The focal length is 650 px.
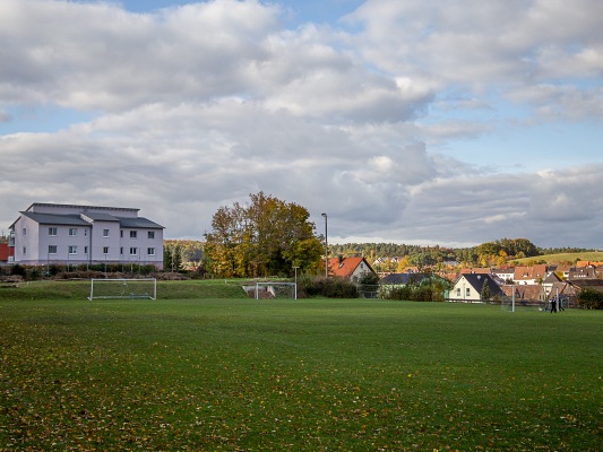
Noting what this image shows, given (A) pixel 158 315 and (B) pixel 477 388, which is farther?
(A) pixel 158 315

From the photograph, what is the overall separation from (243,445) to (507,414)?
4.84m

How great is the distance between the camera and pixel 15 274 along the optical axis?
2757 inches

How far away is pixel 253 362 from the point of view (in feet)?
56.5

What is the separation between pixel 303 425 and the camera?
398 inches

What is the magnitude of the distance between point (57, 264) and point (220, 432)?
239 ft

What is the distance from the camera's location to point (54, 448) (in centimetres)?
853

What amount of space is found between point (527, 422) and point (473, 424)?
94 centimetres

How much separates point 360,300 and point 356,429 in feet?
189

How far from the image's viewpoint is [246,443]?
900cm

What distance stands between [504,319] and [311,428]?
101ft

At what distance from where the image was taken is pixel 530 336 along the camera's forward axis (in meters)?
26.3

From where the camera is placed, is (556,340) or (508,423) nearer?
(508,423)

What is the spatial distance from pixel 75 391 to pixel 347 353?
9172mm

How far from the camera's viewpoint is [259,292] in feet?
226

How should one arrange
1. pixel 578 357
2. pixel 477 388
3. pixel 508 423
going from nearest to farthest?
pixel 508 423
pixel 477 388
pixel 578 357

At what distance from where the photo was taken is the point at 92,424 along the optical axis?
32.5ft

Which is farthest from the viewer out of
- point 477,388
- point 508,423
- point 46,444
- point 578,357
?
point 578,357

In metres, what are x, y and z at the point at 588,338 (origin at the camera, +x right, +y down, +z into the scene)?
(11.25, 4.41, 25.68)

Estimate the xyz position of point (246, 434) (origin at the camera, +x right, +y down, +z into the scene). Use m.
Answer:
(-0.81, 3.06, 9.49)

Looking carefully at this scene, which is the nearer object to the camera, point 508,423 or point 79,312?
point 508,423

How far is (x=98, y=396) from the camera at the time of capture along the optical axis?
39.9 feet

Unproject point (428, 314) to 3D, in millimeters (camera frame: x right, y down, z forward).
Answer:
(8019, 5629, 41263)
